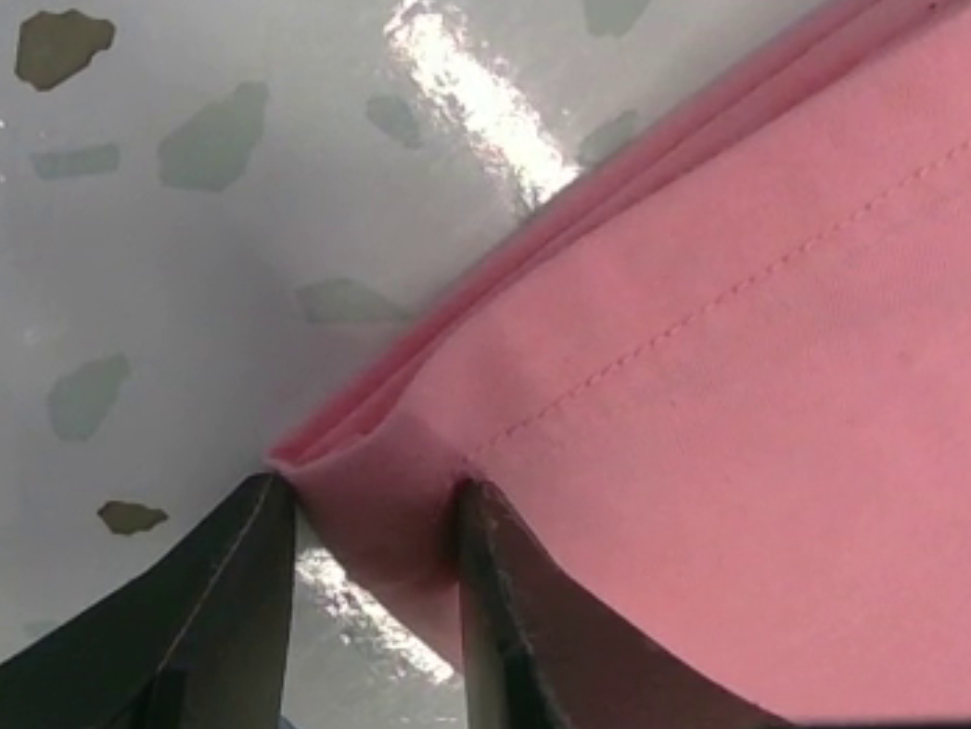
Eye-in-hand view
Query: Measure the gap from the fingertips to the cloth near [894, 385]. (Unit: inches) Number only.
Result: 3.2
